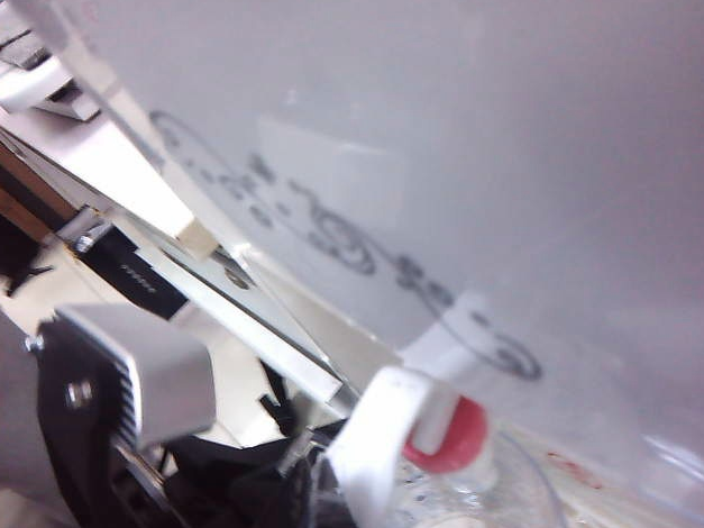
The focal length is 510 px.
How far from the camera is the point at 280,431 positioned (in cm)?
110.4

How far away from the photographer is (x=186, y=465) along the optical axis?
0.19m

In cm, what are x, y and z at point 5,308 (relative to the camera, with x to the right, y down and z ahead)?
(-139.7, 17.9, 207.6)

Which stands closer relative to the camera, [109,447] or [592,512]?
[109,447]

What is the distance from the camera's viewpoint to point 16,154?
2070 mm

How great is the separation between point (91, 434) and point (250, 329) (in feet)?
1.28

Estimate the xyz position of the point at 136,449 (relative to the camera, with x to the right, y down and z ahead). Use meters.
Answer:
(-0.053, 0.046, 0.128)

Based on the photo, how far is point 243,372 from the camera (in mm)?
1262

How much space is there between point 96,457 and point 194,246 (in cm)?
19.0

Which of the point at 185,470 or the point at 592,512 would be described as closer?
the point at 185,470

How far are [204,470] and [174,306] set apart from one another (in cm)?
142.3

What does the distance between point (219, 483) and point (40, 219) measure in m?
2.43

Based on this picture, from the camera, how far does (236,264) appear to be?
0.33 metres

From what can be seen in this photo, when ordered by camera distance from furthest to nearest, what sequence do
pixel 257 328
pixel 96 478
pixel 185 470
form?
pixel 257 328 > pixel 185 470 > pixel 96 478

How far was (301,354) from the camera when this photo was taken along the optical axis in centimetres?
45.9

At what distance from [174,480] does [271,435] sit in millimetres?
982

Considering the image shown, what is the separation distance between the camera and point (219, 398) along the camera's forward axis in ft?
4.08

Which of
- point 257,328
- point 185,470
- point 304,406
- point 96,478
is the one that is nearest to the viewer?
point 96,478

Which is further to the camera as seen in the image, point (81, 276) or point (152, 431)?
point (81, 276)

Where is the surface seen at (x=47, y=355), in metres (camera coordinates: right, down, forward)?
(-0.079, 0.024, 0.133)

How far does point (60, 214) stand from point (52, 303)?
20.98 inches

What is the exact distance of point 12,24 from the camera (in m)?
0.57

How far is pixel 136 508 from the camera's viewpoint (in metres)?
0.17
